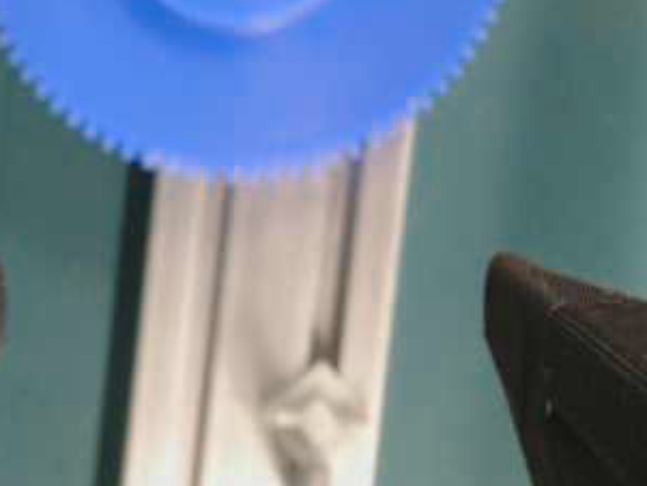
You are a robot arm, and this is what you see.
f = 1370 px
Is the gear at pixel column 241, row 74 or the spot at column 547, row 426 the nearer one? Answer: spot at column 547, row 426
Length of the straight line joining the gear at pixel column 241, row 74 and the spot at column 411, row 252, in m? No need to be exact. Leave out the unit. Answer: 0.07
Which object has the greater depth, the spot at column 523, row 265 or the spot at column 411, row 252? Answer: spot at column 411, row 252
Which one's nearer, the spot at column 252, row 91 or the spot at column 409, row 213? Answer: spot at column 252, row 91
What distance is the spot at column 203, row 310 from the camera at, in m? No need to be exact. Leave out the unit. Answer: 0.31
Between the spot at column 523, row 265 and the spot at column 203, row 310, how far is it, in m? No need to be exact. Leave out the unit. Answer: 0.16
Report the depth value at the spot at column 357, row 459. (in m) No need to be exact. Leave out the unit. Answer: 0.31
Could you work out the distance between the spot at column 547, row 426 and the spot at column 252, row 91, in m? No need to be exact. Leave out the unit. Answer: 0.15
